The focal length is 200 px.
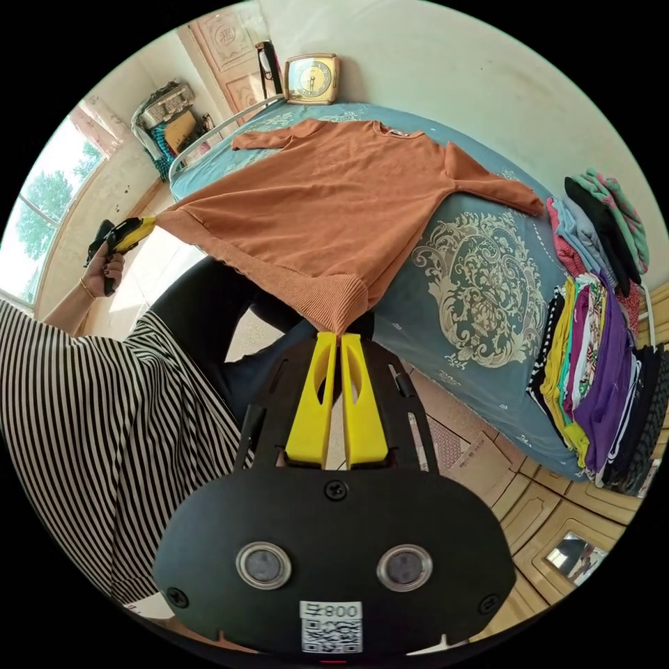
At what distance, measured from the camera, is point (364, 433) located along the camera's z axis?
0.066m

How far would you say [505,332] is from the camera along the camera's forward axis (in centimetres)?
41.0

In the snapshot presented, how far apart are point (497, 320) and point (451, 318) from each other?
150 millimetres

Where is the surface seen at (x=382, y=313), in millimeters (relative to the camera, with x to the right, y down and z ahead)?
(137, -72, 530)

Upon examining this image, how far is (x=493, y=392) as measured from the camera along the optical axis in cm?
44.6

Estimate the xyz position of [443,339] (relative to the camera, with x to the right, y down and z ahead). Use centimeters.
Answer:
(28.6, 0.2, 46.2)

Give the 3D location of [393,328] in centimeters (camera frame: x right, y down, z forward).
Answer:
(17.2, -3.0, 54.7)

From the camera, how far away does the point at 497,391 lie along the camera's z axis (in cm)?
43.4

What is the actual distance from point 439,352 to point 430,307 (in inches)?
5.06

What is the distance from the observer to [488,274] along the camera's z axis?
1.458ft

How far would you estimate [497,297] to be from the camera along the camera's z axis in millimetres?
430

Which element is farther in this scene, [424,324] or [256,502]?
[424,324]

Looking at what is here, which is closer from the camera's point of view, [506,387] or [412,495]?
[412,495]

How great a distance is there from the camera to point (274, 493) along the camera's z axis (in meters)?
0.043

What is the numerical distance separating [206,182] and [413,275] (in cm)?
108.3

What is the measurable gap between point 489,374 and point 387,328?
32.6 cm

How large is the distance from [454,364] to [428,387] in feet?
1.995

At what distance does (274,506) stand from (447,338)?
0.521 meters

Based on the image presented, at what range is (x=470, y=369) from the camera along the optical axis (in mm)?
456

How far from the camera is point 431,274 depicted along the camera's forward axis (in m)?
0.464

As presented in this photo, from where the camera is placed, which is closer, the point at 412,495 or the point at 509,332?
the point at 412,495
